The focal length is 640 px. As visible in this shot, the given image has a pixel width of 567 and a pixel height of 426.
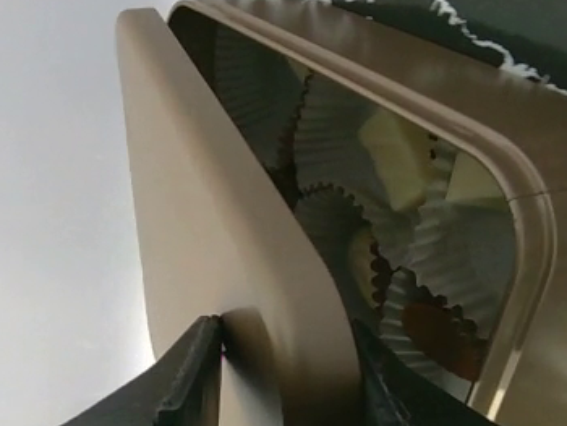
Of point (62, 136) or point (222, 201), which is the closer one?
point (222, 201)

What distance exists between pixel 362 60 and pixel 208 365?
10.4 centimetres

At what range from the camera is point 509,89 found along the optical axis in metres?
0.17

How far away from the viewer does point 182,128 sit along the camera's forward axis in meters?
0.16

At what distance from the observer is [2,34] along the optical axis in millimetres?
324

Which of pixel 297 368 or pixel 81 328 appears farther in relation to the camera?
pixel 81 328

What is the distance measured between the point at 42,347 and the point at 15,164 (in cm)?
16.8

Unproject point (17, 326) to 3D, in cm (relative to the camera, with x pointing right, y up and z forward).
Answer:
(-19.1, -8.1, 44.9)

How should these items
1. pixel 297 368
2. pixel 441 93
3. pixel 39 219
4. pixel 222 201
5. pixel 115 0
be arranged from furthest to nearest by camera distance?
pixel 39 219 → pixel 115 0 → pixel 441 93 → pixel 222 201 → pixel 297 368

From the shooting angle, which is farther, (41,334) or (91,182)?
(41,334)

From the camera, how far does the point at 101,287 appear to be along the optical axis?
466 millimetres

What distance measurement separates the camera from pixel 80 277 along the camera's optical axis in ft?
1.47

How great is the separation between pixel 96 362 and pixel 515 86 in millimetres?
433

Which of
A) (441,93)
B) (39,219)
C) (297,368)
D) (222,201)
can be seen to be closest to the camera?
(297,368)

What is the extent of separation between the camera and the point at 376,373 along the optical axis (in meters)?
0.10

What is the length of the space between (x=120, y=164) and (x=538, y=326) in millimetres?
323

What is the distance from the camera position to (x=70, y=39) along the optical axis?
0.34 meters

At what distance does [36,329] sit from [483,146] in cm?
40.8

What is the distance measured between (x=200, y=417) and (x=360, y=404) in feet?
0.09

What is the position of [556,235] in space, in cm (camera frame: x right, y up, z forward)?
(5.2, -0.4, 12.0)

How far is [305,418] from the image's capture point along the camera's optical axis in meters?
0.11

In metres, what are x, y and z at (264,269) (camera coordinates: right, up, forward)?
(-0.004, -0.011, 0.121)

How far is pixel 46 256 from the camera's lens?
42.3cm
